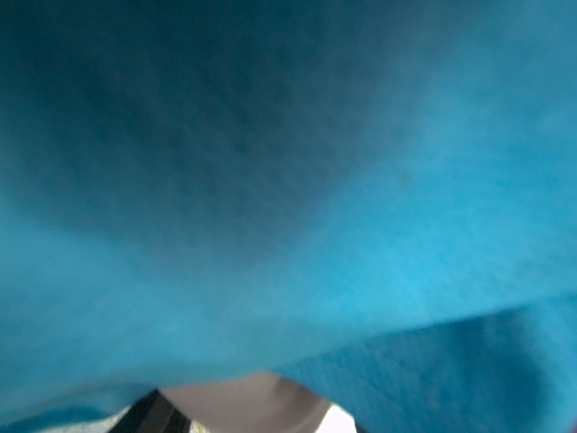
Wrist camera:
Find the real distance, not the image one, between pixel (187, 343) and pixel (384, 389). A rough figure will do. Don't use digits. five centimetres
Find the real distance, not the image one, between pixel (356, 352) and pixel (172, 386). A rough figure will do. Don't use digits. five centimetres
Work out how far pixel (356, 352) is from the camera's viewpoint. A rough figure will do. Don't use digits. six centimetres
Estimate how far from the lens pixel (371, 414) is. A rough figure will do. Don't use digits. six centimetres
